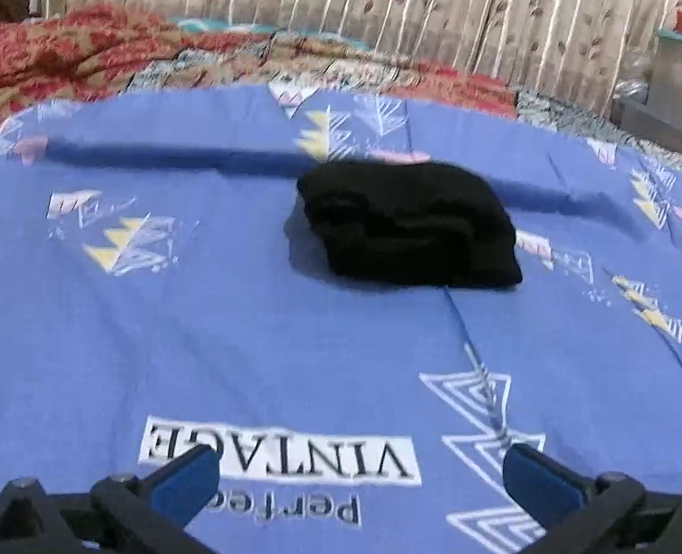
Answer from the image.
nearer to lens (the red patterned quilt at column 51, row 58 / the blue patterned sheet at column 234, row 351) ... the blue patterned sheet
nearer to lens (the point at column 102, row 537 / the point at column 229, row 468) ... the point at column 102, row 537
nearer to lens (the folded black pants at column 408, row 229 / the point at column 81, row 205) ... the folded black pants at column 408, row 229
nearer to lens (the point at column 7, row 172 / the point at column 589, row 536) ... the point at column 589, row 536
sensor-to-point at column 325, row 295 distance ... 39.0 centimeters
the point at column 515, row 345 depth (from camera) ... 35.8 centimeters
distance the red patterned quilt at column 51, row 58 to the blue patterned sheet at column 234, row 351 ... 81.5 centimeters
